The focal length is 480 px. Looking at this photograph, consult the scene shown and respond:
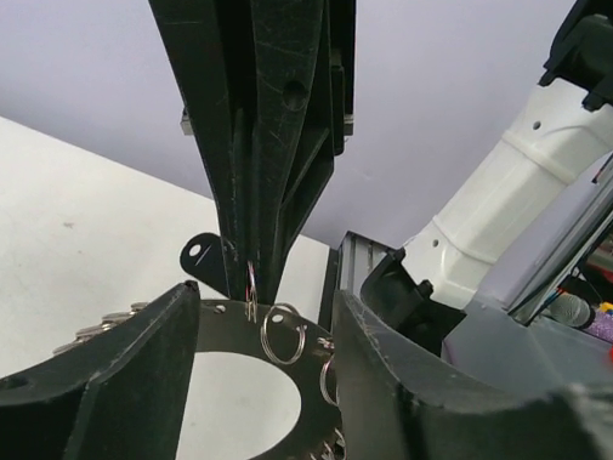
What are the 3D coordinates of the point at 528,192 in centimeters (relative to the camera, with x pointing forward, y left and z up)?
(38.1, -17.3, 2.9)

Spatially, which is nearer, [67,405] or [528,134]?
[67,405]

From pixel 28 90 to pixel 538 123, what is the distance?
717 millimetres

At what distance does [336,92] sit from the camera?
0.20 metres

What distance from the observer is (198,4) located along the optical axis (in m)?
0.15

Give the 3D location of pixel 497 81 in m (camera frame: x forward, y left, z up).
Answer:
(0.641, -0.249, 0.194)

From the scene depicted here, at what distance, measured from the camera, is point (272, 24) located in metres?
0.15

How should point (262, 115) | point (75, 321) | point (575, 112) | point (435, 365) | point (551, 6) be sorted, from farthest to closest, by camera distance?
1. point (551, 6)
2. point (75, 321)
3. point (575, 112)
4. point (262, 115)
5. point (435, 365)

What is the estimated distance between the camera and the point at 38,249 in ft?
1.62

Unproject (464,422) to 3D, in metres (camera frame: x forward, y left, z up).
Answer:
(0.043, -0.014, -0.017)

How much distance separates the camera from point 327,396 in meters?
0.19

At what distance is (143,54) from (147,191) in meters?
0.20

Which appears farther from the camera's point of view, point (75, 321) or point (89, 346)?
point (75, 321)

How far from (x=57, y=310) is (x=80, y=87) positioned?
415 millimetres

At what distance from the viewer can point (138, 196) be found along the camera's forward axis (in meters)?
0.65

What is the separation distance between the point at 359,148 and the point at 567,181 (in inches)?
14.16

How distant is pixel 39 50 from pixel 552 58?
2.232 ft

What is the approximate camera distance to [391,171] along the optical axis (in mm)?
719

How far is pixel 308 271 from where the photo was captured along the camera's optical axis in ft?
2.15

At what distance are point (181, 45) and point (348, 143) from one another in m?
0.56

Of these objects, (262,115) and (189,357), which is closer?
(189,357)

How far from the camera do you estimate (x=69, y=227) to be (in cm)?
54.2

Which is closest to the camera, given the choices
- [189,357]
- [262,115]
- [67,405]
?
[67,405]
